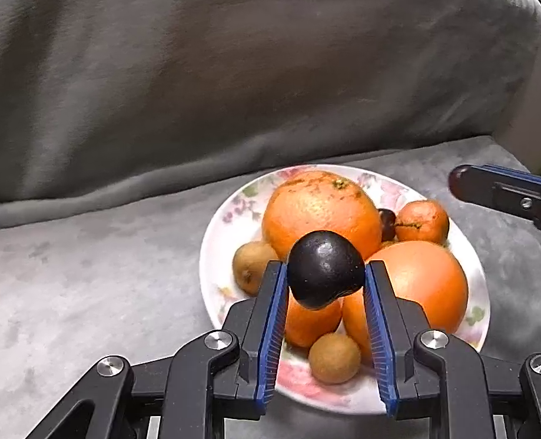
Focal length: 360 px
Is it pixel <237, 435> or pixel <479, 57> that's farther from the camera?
pixel <479, 57>

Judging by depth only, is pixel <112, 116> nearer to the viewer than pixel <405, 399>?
no

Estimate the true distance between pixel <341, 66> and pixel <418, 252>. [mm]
165

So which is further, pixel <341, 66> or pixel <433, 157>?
pixel <433, 157>

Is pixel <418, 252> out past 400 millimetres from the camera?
no

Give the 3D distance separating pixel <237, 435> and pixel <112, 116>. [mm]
202

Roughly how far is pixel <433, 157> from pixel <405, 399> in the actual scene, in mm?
331

